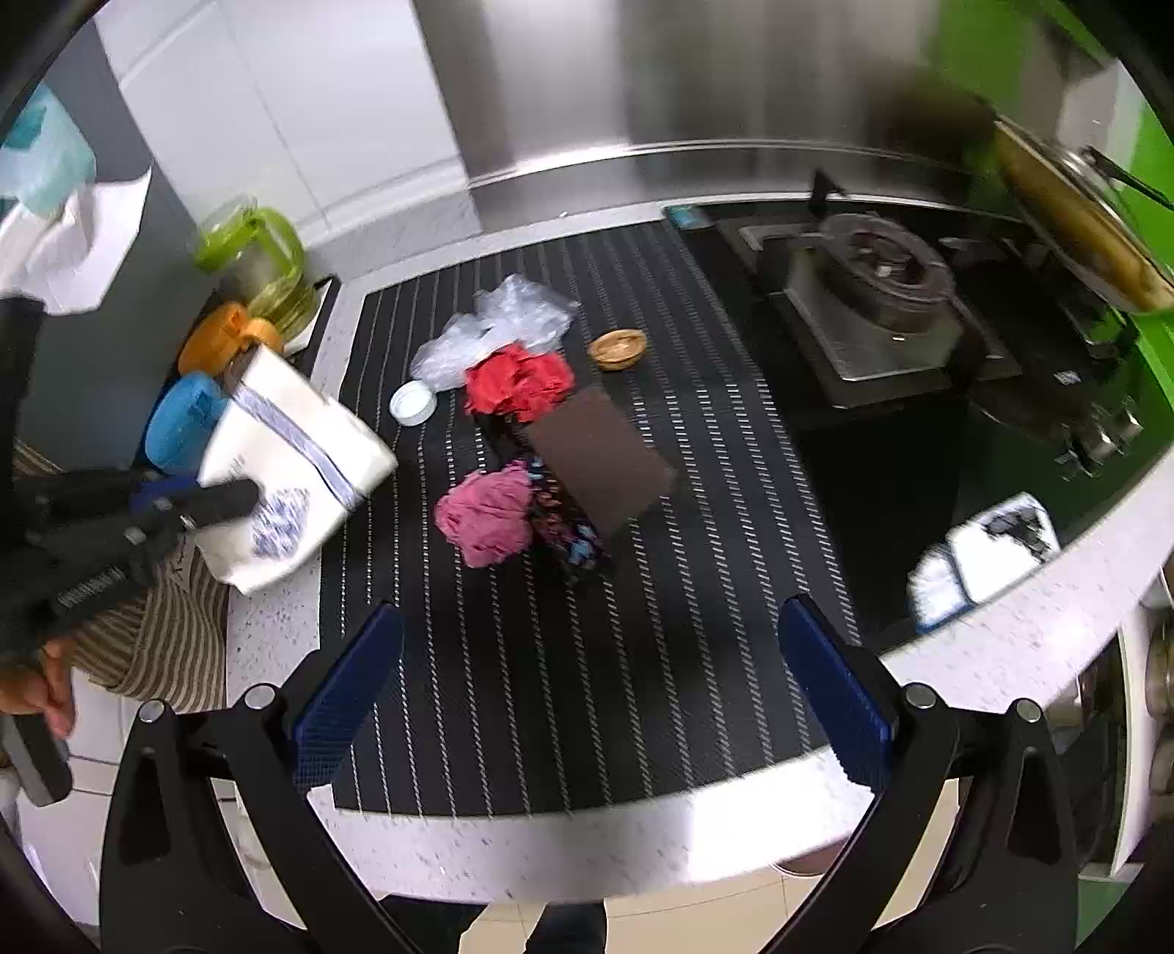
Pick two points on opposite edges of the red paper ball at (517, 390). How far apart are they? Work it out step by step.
Physical size: about 4.1 cm
Edge pixels: (512, 417), (526, 348)
Size in pixels = sqrt((526 - 512)^2 + (417 - 348)^2) = 70 px
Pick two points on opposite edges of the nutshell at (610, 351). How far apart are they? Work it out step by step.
Physical size: about 3.9 cm
Edge pixels: (590, 357), (647, 343)
Size in pixels = sqrt((647 - 590)^2 + (357 - 343)^2) = 59 px
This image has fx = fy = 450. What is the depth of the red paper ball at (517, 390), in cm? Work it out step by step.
Depth = focal length * physical size / size in pixels = 450 * 4.1 / 70 = 26.4 cm
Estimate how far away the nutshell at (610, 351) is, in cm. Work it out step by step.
Depth = focal length * physical size / size in pixels = 450 * 3.9 / 59 = 29.7 cm
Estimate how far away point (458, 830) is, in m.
0.174
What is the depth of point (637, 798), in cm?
17.6
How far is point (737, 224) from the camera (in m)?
0.351
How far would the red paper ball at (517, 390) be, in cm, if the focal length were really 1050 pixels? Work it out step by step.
Depth = focal length * physical size / size in pixels = 1050 * 4.1 / 70 = 61.5 cm
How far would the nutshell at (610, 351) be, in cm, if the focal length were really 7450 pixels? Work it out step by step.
Depth = focal length * physical size / size in pixels = 7450 * 3.9 / 59 = 492.5 cm
